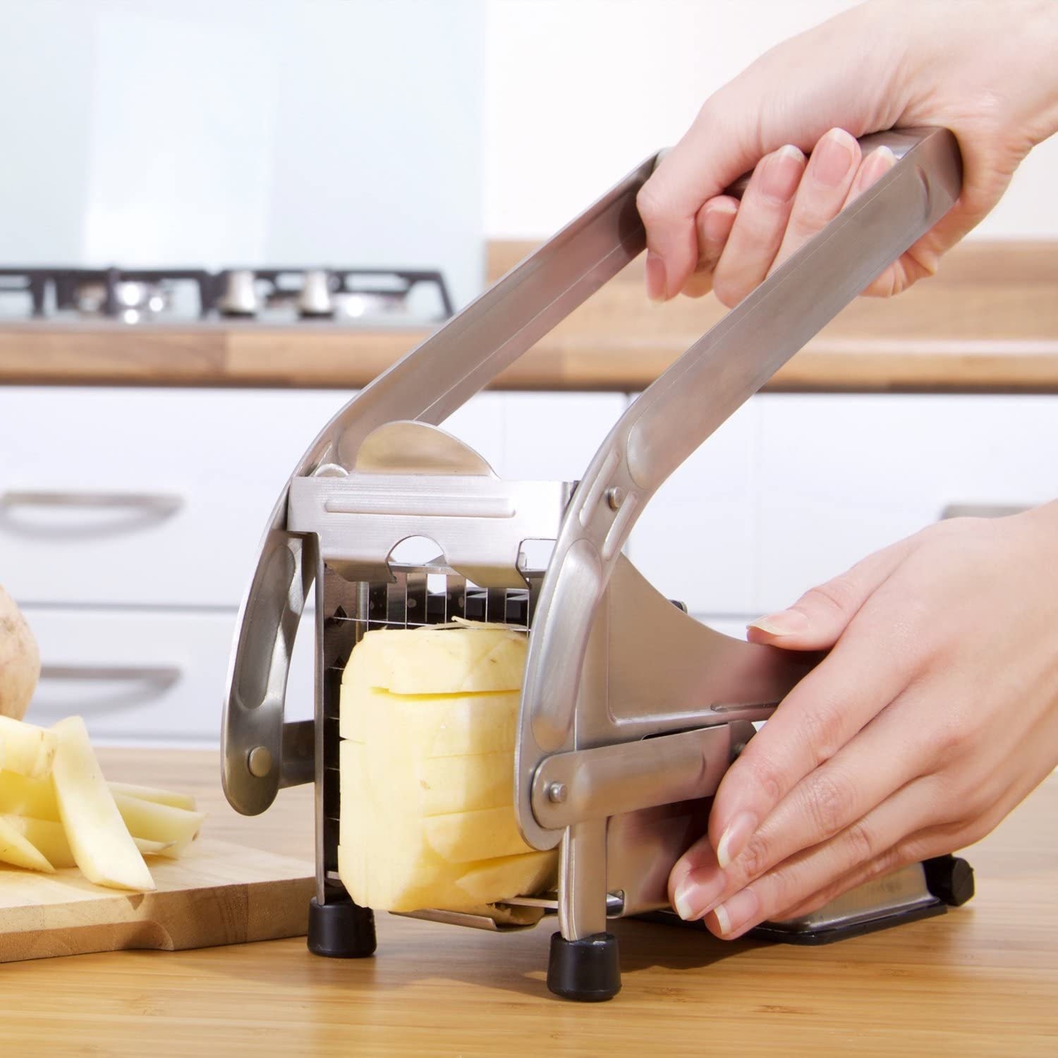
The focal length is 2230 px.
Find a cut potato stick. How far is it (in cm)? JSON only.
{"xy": [94, 814], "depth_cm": 80.3}
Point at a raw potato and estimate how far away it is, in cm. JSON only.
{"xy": [434, 774], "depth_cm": 67.8}
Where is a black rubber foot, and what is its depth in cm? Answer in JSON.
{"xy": [584, 968], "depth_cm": 67.7}
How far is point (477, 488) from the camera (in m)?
0.69
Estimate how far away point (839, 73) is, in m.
0.91
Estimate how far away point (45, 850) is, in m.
0.83
